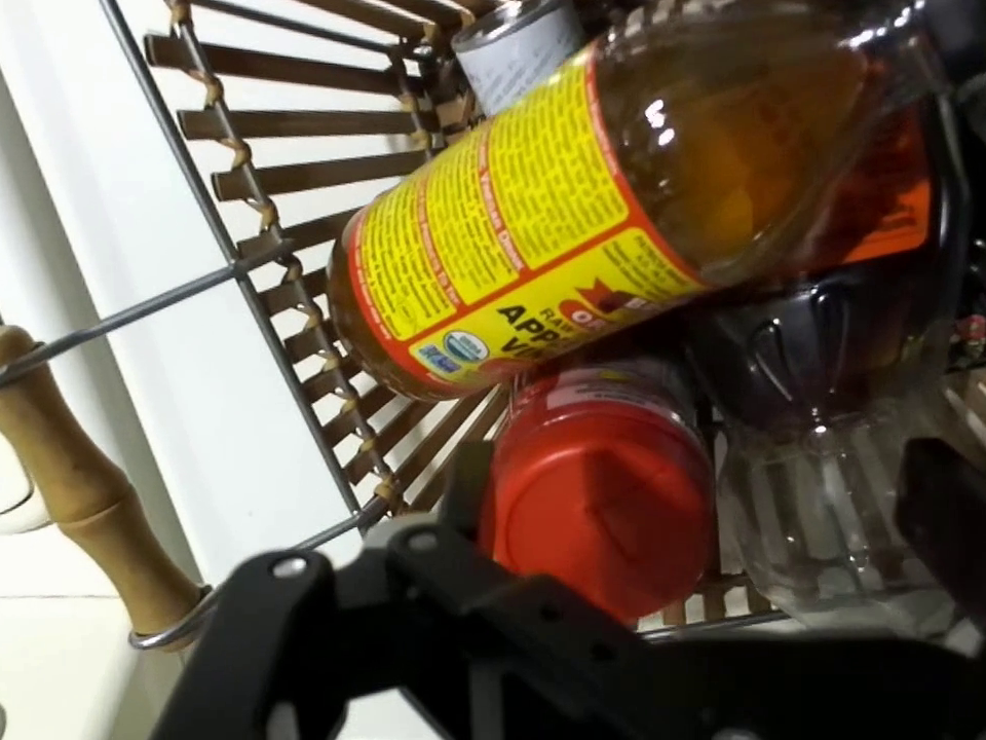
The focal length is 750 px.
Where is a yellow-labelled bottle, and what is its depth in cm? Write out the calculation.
Position in the image: (514, 217)
Edge pixels: (559, 67), (719, 289)
Span in the image = √((719 - 559)² + (289 - 67)²) = 274 px
Physical span ≈ 6.5 cm
Depth = focal length · physical span / span in the image = 750 · 6.5 / 274 = 17.8 cm
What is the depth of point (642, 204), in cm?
16.5
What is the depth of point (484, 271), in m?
0.192
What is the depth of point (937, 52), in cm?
14.7
